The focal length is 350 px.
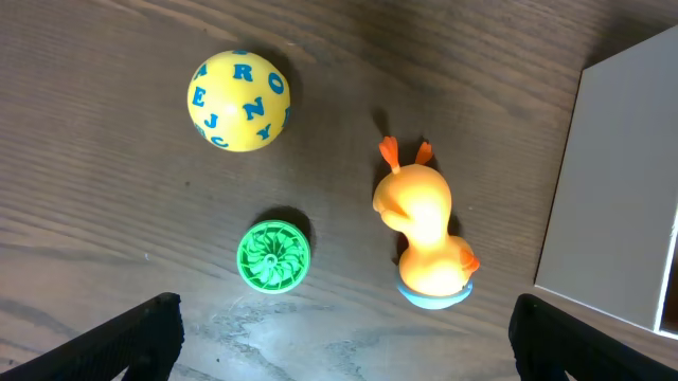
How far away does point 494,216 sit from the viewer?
10.99 inches

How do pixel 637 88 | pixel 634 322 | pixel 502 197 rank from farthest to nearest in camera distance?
pixel 502 197 > pixel 637 88 > pixel 634 322

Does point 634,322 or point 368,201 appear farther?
point 368,201

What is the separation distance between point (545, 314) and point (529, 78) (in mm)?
259

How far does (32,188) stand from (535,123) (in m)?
0.396

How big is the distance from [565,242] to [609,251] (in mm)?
42

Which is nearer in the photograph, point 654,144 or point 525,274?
point 654,144

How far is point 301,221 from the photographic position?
267mm

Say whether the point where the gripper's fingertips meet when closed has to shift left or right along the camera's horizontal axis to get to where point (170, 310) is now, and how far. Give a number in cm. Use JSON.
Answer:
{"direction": "left", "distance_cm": 4.4}

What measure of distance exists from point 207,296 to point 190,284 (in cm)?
1.6

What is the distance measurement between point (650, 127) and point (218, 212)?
0.966ft

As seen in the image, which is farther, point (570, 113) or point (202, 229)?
point (570, 113)

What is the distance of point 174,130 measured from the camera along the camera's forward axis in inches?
10.29

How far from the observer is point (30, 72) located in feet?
0.834

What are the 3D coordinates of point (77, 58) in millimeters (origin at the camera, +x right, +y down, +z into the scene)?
(-199, -100, 257)

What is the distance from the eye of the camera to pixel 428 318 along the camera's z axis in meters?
0.273

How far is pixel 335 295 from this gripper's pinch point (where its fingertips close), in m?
0.179

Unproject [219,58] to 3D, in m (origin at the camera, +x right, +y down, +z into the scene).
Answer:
(-0.074, -0.081, 0.209)

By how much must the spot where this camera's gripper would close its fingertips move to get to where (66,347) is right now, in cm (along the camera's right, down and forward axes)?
(-5.1, -0.4, -3.1)

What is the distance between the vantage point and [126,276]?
25.6 centimetres

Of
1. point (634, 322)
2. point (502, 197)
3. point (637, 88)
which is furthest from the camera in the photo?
point (502, 197)

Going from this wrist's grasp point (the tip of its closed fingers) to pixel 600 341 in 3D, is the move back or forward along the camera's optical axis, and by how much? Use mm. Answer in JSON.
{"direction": "back", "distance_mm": 28}

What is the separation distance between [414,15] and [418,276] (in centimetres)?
20.6

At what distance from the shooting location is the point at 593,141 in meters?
0.255

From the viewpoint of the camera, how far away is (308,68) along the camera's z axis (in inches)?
10.64

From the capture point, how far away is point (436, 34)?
0.278m

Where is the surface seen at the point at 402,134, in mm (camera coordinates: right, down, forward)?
(48, -45, 275)
